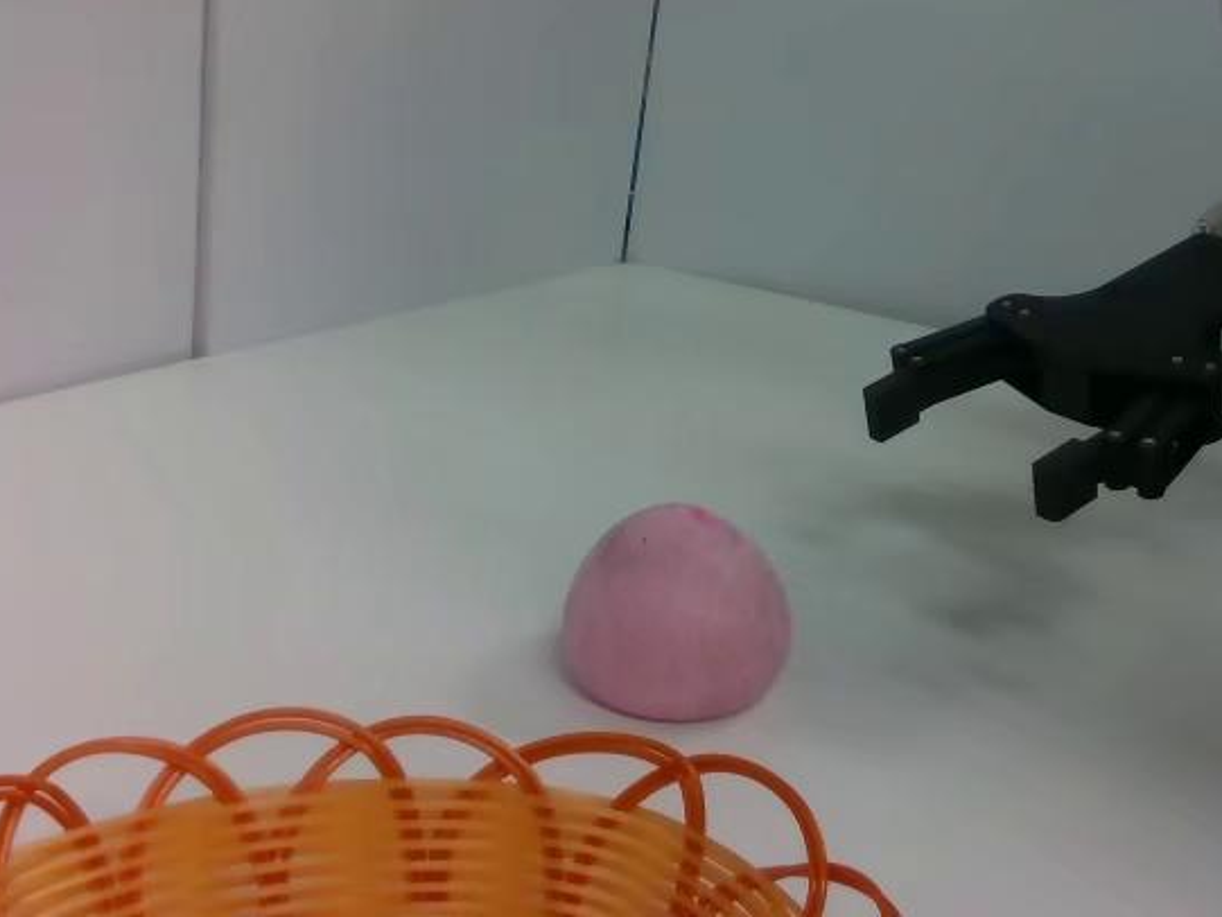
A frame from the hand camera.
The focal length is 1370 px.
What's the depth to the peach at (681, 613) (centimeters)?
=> 34.6cm
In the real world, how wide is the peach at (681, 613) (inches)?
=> 2.4in
